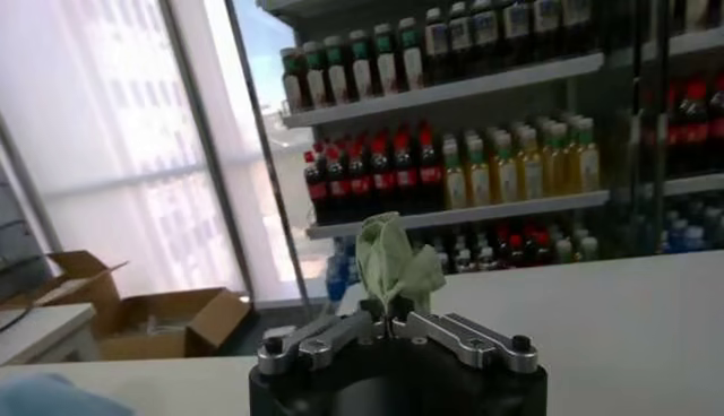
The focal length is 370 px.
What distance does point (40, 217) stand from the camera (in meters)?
2.101

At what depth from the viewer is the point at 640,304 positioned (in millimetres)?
464

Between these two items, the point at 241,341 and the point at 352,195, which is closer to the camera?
the point at 352,195

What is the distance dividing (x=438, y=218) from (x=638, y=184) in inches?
20.27

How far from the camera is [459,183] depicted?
108.5 cm

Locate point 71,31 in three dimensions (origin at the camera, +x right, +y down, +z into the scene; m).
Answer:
(-1.393, -0.855, 1.744)

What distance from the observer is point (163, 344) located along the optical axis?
1665mm

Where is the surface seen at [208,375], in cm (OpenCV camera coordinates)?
(-21.2, 22.2, 49.9)

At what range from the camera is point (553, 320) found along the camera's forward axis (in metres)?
0.468

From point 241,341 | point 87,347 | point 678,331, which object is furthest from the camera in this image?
point 241,341

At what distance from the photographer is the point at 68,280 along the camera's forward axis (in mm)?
2065

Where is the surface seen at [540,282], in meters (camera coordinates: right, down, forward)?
(0.261, 0.105, 0.553)

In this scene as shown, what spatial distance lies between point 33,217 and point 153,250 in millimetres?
725

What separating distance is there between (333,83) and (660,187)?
0.890m

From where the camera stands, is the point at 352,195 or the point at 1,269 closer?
the point at 352,195

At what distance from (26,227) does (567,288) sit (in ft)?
8.922

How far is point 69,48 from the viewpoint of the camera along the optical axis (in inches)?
69.80

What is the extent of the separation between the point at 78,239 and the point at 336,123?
1786 millimetres

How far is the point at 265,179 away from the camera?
1.835m

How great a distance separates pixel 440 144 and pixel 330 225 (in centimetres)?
43.4

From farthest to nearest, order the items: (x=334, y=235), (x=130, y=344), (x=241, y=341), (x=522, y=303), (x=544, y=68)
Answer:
(x=241, y=341)
(x=130, y=344)
(x=334, y=235)
(x=544, y=68)
(x=522, y=303)

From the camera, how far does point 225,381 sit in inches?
18.87
